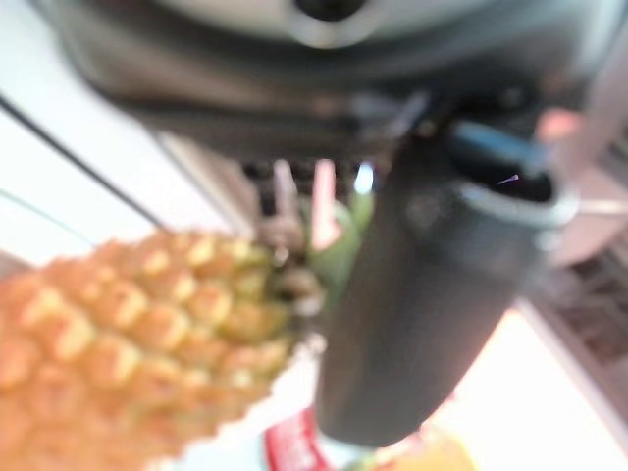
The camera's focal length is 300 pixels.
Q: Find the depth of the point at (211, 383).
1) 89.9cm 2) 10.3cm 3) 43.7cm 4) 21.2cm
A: 2)
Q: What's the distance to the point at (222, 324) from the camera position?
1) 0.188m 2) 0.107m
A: 2)
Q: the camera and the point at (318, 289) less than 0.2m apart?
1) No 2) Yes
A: 2)
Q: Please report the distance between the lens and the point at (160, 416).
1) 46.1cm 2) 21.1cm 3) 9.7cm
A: 3)
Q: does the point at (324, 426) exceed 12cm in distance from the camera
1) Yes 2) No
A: 2)
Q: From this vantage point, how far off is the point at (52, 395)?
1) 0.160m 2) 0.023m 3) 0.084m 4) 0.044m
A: 3)
